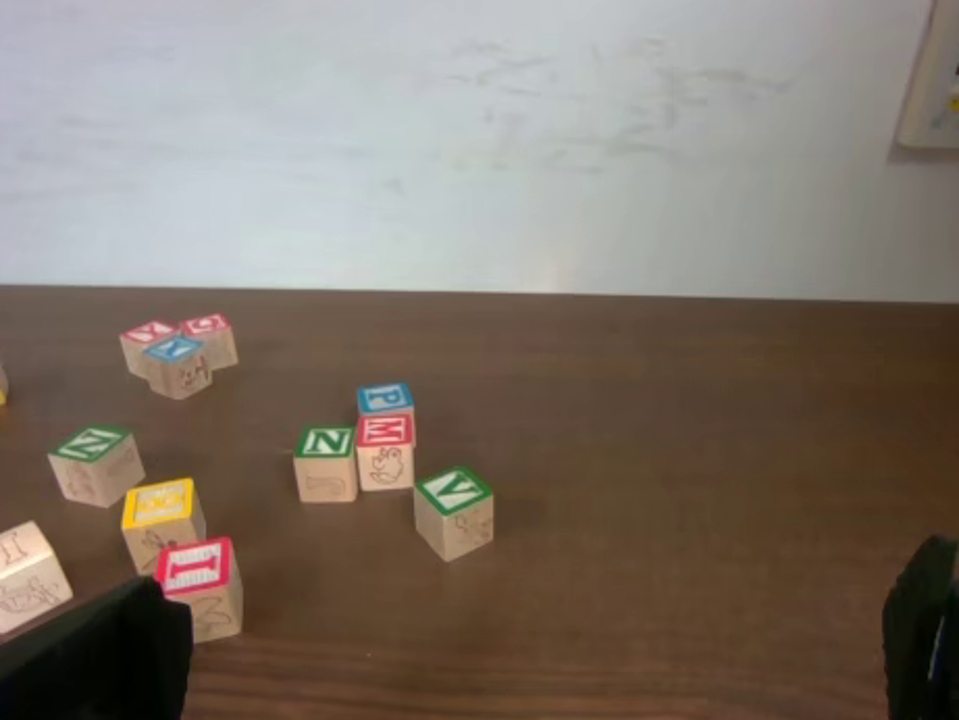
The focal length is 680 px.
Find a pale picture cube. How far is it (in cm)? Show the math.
Pixel: (94, 460)
Endpoints: (83, 428), (113, 501)
Size in the image = sqrt((113 - 83)^2 + (501 - 428)^2) = 79 px
Physical size: about 4.4 cm
Depth = focal length * physical size / size in the image = 680 * 4.4 / 79 = 37.9 cm
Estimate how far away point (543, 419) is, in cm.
44.9
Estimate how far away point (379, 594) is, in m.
0.316
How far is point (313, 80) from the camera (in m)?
0.538
